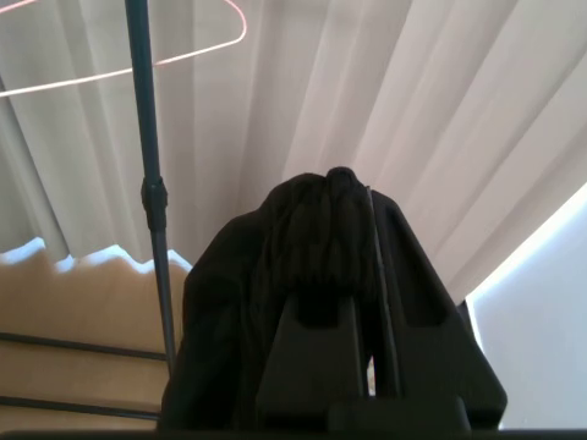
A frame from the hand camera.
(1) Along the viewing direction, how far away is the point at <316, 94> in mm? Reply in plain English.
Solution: It's roughly 870 millimeters from the lens.
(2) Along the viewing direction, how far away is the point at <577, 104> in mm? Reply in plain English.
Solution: It's roughly 814 millimeters from the lens.
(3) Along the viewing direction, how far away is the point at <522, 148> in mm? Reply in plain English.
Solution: It's roughly 926 millimeters from the lens.
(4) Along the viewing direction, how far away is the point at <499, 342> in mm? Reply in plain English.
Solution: It's roughly 1240 millimeters from the lens.
